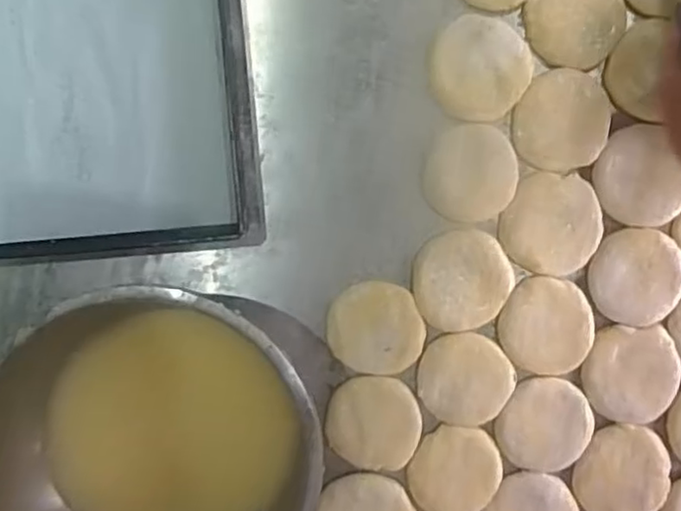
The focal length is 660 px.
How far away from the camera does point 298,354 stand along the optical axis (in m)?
0.58

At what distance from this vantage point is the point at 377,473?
1.863 feet

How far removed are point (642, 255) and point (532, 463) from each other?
203mm

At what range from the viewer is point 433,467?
1.843 ft

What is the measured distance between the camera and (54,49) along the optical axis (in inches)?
22.77

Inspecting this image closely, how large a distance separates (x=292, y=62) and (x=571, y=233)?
276 mm

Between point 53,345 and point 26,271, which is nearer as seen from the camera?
point 53,345

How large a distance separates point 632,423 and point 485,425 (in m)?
0.13

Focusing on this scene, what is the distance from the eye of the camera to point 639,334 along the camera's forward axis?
54.3 cm

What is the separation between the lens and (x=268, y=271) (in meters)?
0.59

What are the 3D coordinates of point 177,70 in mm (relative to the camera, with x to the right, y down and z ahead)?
(-130, -151, 567)

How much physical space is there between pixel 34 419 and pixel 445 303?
326mm

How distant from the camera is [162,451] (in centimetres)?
56.0

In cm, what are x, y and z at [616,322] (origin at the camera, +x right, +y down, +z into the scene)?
(24.0, 5.9, 54.6)

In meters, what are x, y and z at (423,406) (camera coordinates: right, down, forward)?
(0.073, 0.131, 0.563)

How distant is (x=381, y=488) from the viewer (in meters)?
0.57

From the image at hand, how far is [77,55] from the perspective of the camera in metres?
0.58

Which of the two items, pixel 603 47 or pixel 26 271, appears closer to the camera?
pixel 603 47

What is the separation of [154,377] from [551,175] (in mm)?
362
